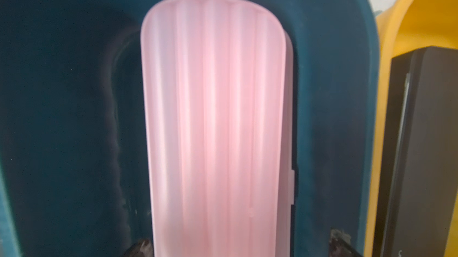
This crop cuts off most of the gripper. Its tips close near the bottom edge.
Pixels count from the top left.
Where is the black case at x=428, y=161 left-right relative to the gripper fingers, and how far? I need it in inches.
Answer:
6.3 to the right
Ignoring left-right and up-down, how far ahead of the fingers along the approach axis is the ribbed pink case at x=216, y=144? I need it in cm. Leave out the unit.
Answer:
2.8
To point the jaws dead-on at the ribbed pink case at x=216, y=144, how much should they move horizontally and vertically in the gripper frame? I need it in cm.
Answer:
1.4 to the left, 4.3 up
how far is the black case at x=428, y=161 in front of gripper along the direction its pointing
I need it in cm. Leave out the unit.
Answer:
7.4
